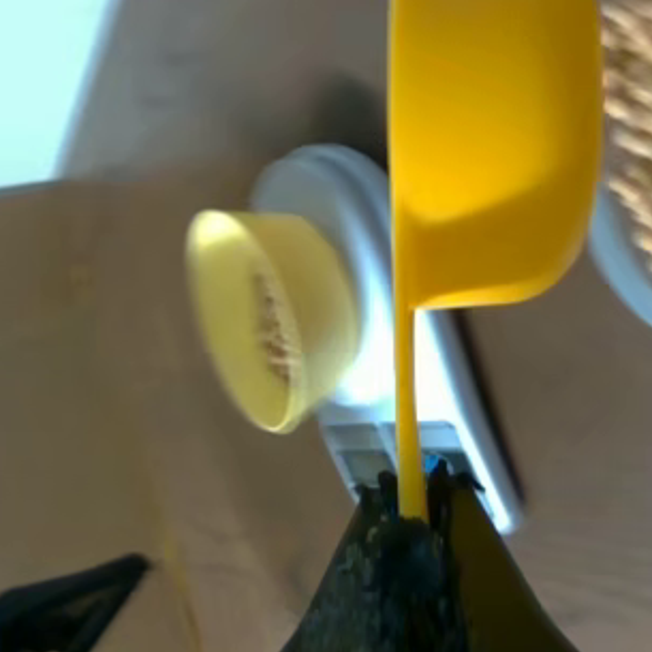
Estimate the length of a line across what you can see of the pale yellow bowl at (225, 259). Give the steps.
Real span ≈ 9.8 cm
Edge pixels: (247, 214), (306, 410)
Span in pixels = √((306 − 247)² + (410 − 214)²) = 205 px
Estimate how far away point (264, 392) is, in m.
0.394
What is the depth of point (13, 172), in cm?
96.2
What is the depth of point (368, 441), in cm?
41.1
